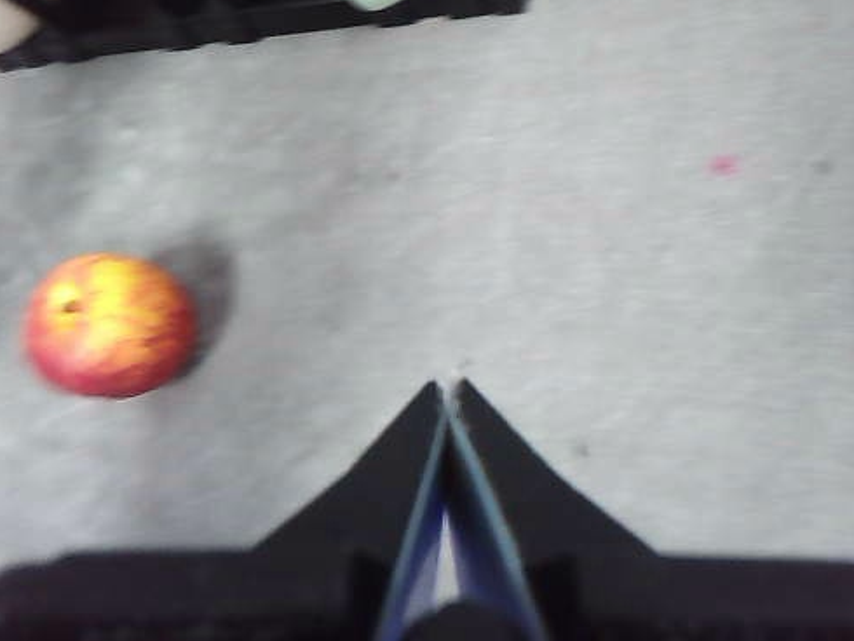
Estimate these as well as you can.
The apple at (110, 330) — left of the gripper or not? True or false?
true
Distance from the jaw tips to the apple at (110, 330) along the approach axis? Tell me briefly.
About 21.8 centimeters along the axis.
